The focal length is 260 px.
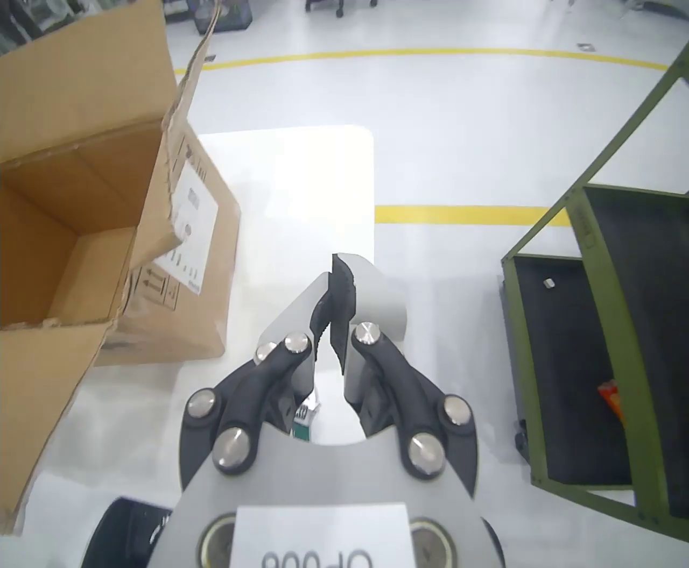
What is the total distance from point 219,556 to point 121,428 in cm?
36.0

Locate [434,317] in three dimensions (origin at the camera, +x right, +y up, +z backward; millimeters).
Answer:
(369, -140, -909)

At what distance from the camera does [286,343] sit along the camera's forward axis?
86 mm

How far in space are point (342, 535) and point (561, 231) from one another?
1396 mm

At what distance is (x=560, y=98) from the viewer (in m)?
1.356

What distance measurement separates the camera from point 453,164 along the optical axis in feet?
4.031

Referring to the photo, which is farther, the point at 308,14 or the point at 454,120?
the point at 308,14

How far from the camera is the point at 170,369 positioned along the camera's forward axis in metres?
0.321

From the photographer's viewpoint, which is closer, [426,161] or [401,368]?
[401,368]

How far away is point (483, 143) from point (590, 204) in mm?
951

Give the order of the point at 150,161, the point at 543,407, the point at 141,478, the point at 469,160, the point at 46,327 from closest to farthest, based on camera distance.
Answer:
the point at 46,327 < the point at 141,478 < the point at 150,161 < the point at 543,407 < the point at 469,160

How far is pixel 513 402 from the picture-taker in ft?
2.524

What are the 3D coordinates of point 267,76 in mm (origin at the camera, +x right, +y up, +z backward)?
(-447, 1455, -1793)

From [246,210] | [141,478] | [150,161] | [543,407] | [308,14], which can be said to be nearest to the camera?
[141,478]

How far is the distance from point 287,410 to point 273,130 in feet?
1.774

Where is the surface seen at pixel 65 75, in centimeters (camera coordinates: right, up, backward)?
(-29.7, 23.2, -26.2)

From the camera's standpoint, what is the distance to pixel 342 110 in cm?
152.3

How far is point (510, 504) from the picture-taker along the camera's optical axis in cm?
66.5

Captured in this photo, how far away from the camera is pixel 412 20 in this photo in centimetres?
192.1

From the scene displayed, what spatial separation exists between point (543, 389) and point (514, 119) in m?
1.418

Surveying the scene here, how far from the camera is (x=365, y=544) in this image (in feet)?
0.144

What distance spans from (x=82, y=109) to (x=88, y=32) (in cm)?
8.3

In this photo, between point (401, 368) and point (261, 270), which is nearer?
point (401, 368)
